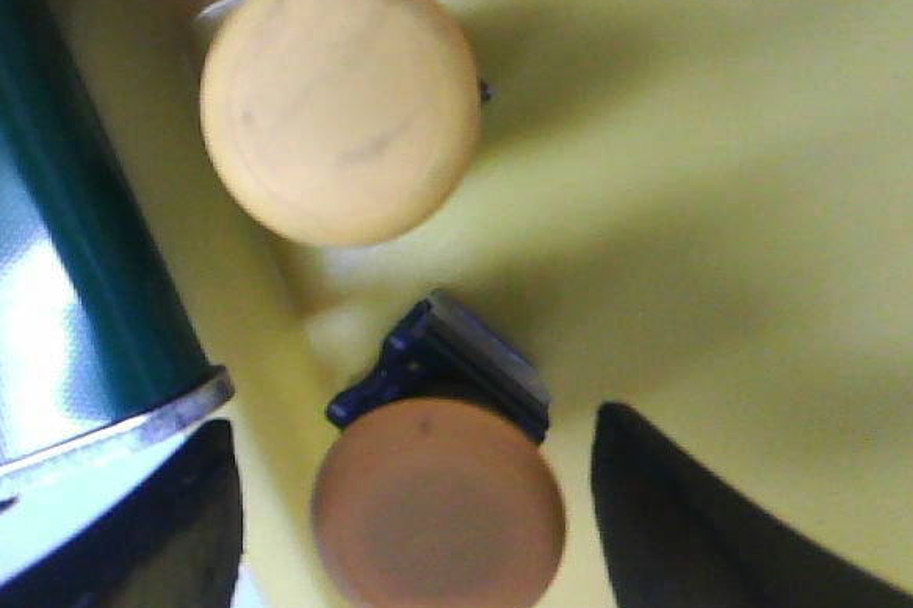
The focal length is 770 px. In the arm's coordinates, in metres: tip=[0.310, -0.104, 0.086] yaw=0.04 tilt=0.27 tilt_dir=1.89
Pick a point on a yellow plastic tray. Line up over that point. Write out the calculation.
Yellow plastic tray: at (680, 220)
Going straight down, the gripper lands at: (428, 472)
Offset right in the image ≈ 0.055 m
Offset up in the image ≈ 0.034 m
Image right, in the arm's axes = (cos(yaw), sin(yaw)) = (cos(0.04), sin(0.04)) = (0.999, 0.040)
Image up, in the arm's axes = (-sin(yaw), cos(yaw)) = (-0.040, 0.999)
Move = offset right * image right + offset up * image up = 0.055 * (0.999, 0.040) + 0.034 * (-0.040, 0.999) = (0.054, 0.036) m
Goal = tip + move = (0.310, -0.104) + (0.054, 0.036) = (0.364, -0.068) m
Distance to move = sqrt(0.054^2 + 0.036^2) = 0.065 m
Lined up to begin with (within 0.02 m)? 0.065 >= 0.02, so no
